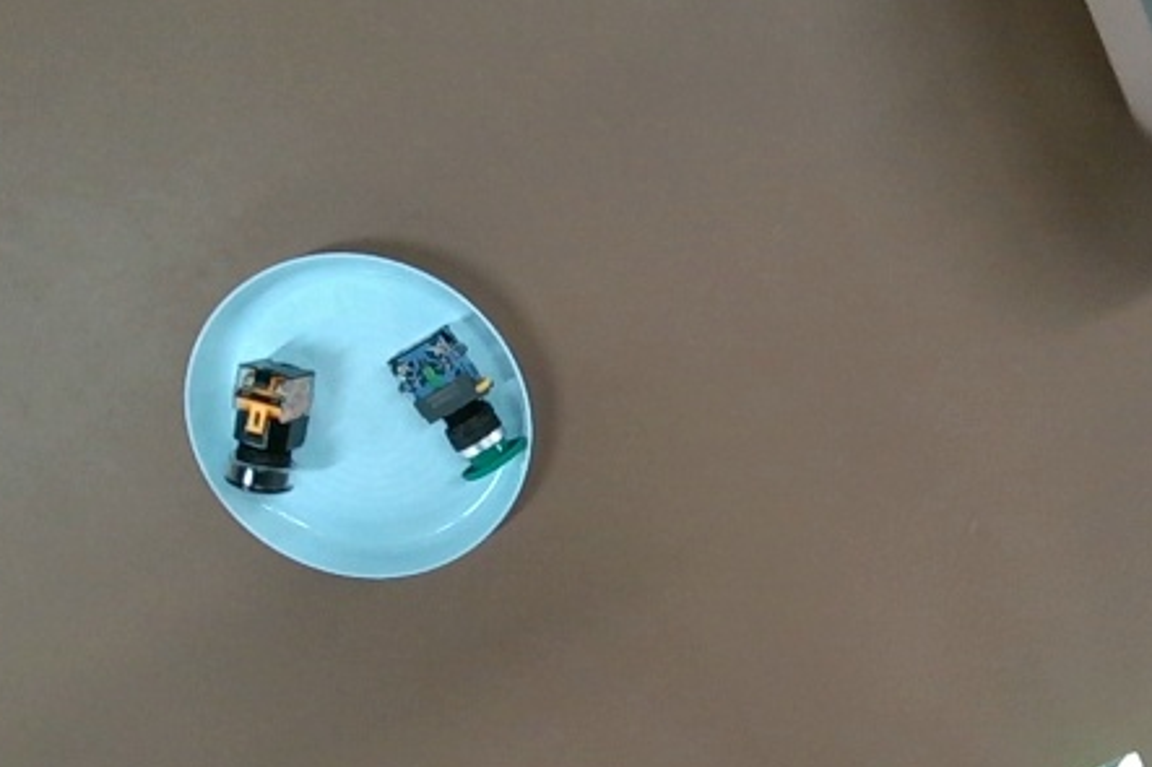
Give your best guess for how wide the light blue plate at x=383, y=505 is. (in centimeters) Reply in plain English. The width of the light blue plate at x=383, y=505 is 18.5 centimeters.
